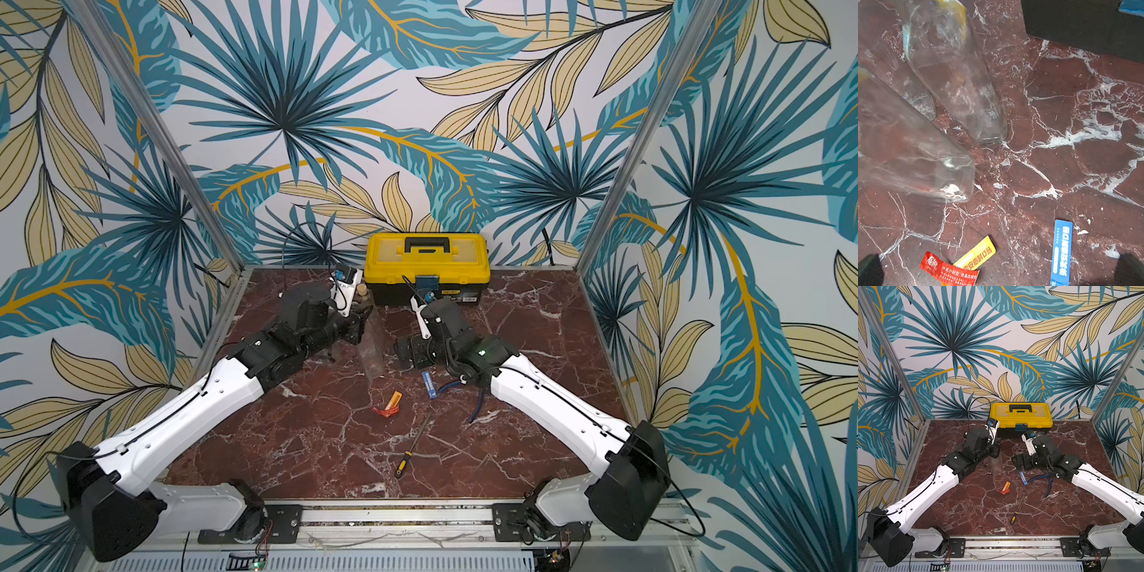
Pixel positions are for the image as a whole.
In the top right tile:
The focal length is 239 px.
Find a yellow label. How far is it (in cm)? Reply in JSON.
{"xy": [979, 254], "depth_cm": 30.3}
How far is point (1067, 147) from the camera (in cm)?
32.7
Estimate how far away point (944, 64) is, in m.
0.189
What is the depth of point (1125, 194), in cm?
29.3
